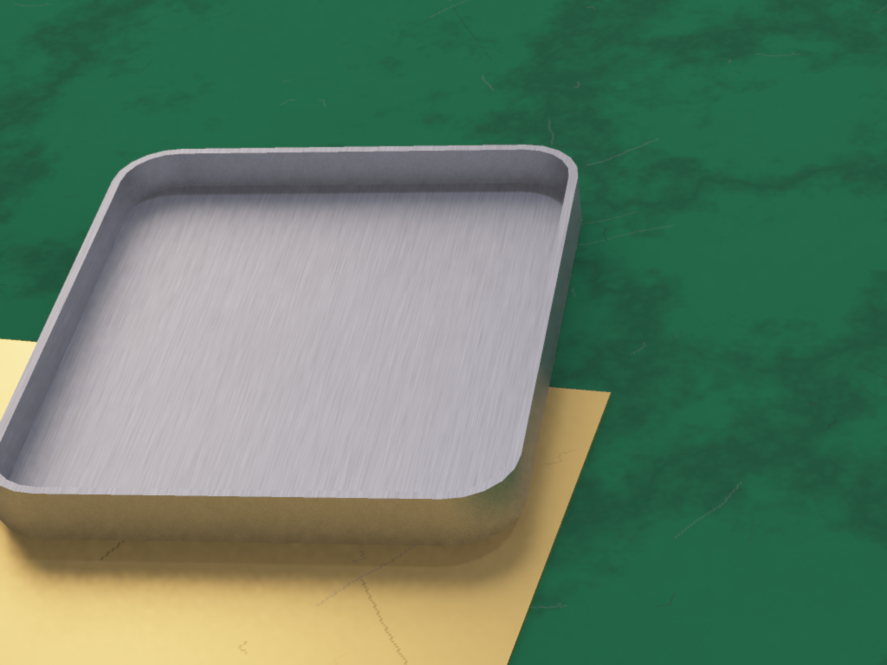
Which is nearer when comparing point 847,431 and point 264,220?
point 847,431

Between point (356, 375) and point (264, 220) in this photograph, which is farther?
point (264, 220)

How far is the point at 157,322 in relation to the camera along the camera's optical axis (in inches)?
26.18

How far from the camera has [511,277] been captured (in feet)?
2.178

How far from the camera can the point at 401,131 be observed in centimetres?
73.7

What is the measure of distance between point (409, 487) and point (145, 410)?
76mm

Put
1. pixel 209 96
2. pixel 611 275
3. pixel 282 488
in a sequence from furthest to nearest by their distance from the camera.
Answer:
pixel 209 96 → pixel 611 275 → pixel 282 488

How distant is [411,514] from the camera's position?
582mm

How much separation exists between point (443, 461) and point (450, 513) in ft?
0.091

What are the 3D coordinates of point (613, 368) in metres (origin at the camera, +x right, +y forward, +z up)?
(0.042, 0.635, -0.009)

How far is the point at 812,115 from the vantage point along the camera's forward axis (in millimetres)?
719

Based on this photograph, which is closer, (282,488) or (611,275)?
(282,488)

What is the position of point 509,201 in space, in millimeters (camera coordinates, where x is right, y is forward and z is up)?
(18, 693, 35)

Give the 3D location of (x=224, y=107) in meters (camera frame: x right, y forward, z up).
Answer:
(-0.064, 0.758, 0.066)

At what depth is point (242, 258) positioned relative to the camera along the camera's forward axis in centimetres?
68.5

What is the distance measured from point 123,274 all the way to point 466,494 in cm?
14.9

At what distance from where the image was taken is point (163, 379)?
0.644m

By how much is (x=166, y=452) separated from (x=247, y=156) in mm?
118

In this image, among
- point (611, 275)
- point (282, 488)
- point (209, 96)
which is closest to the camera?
point (282, 488)

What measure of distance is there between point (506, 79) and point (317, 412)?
0.165m

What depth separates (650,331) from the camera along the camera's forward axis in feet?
2.117

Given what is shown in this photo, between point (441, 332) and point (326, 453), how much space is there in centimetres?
5.2

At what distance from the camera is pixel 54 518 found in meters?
0.599
